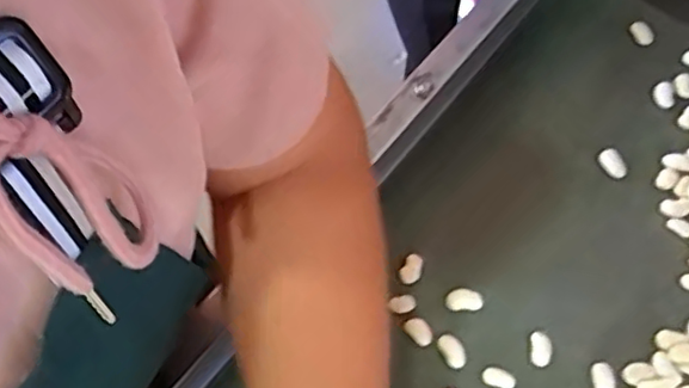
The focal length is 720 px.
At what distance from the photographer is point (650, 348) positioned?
0.475 m

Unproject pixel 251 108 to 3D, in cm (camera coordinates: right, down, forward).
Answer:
(-3.5, -3.2, 27.0)

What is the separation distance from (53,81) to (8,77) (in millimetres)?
12

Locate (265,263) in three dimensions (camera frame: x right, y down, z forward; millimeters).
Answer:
(-36, 32, 328)

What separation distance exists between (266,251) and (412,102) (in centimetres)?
26.5

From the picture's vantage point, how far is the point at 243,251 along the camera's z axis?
0.336 meters

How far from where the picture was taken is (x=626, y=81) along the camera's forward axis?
57.5 cm

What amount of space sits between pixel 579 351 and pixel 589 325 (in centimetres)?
1.9

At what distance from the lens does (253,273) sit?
331 millimetres

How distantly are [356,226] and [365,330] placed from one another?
46 millimetres

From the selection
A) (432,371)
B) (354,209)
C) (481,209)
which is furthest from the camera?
(481,209)

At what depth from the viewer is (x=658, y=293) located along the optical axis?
49.6 centimetres

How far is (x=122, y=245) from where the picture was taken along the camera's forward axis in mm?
209

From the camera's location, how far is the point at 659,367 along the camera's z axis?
0.466 m

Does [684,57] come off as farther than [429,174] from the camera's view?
Yes

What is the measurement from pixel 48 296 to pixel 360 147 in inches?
6.44

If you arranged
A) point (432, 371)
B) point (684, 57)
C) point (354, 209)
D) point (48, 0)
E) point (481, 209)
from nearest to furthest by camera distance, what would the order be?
point (48, 0)
point (354, 209)
point (432, 371)
point (481, 209)
point (684, 57)

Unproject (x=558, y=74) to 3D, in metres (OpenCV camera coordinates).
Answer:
(0.164, -0.092, 0.566)

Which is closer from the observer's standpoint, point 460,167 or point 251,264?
point 251,264

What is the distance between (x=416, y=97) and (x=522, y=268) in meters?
0.152

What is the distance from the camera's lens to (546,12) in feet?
1.940

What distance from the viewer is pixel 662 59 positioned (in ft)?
1.934

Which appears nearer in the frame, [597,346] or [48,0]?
[48,0]
